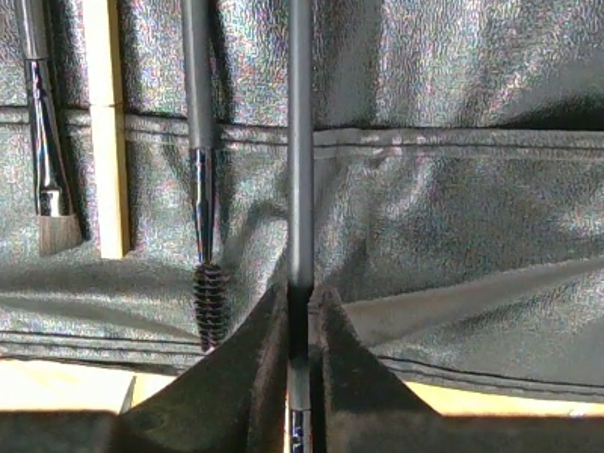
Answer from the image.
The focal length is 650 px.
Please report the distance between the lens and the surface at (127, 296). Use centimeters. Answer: about 18.3 centimeters
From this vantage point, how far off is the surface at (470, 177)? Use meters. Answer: about 0.154 meters
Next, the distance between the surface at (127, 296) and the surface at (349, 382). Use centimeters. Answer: about 10.9 centimeters
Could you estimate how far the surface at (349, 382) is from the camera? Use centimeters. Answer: about 8.8 centimeters
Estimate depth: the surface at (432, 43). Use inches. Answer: about 5.8 inches
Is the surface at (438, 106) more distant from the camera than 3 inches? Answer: yes
